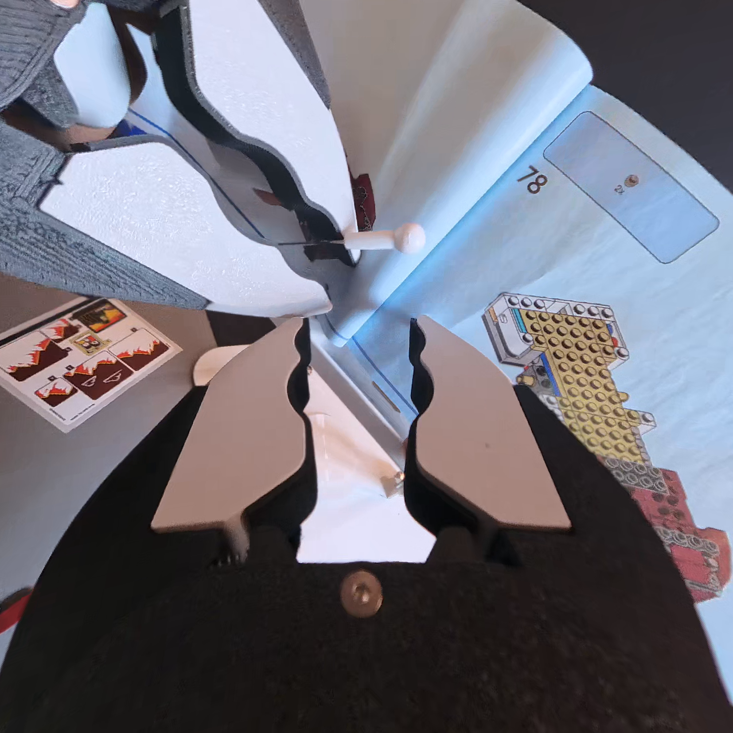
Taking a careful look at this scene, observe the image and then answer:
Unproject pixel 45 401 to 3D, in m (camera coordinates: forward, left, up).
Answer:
(0.233, 0.210, -0.022)

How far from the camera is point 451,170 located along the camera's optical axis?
0.412ft

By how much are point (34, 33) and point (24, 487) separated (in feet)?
0.800

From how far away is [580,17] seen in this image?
113 millimetres

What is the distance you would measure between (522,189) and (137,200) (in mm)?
118

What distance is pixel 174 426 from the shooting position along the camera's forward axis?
0.268 feet

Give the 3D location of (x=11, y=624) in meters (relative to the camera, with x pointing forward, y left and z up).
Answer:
(0.180, 0.172, -0.124)

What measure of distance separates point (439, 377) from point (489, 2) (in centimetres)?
12.6

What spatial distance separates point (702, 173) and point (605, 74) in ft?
0.149

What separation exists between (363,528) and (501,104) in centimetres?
28.5

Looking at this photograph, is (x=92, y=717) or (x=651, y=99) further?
(x=651, y=99)

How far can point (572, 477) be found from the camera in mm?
72

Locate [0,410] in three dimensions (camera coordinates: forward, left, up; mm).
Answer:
(219, 226, -26)

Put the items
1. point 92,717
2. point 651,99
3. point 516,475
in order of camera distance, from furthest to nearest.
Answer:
1. point 651,99
2. point 516,475
3. point 92,717

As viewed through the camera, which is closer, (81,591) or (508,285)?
(81,591)

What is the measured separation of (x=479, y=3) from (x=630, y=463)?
0.159 m

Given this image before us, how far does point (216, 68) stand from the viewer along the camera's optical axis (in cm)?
7.6

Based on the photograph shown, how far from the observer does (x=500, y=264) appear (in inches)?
5.02

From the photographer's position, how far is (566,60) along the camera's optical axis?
10.4cm

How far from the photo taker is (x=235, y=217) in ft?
0.505

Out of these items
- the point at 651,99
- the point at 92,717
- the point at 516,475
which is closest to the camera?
the point at 92,717

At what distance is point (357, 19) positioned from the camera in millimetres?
138

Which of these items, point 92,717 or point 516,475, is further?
point 516,475
